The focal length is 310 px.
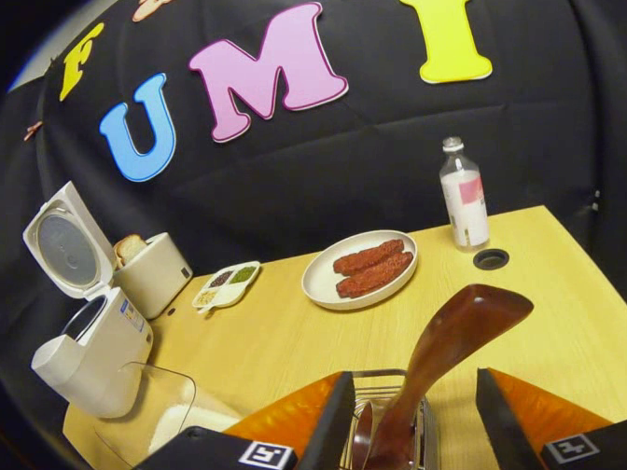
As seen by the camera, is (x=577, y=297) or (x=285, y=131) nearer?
(x=577, y=297)

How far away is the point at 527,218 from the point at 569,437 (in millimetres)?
489

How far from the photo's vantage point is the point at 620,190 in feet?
1.306

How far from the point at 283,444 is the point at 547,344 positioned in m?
0.272

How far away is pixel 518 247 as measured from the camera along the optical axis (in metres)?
0.366

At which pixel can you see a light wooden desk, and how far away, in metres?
(558, 311), 0.233 metres

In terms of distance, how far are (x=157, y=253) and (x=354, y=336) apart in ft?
2.011

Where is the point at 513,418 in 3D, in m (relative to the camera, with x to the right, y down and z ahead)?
(0.065, 0.077, 0.071)

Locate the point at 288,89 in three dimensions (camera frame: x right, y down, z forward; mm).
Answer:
(-79, -359, 595)

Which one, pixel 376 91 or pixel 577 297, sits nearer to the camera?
pixel 577 297

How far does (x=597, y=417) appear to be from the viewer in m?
0.049

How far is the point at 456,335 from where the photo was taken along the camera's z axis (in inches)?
4.07

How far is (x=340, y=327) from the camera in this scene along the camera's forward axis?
389mm

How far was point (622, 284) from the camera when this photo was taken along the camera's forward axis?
0.434 m

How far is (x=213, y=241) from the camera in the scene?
86.3cm

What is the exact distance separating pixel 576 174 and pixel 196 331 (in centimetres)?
93.2

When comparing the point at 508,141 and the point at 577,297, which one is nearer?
the point at 577,297

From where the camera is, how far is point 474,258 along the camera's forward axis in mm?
393
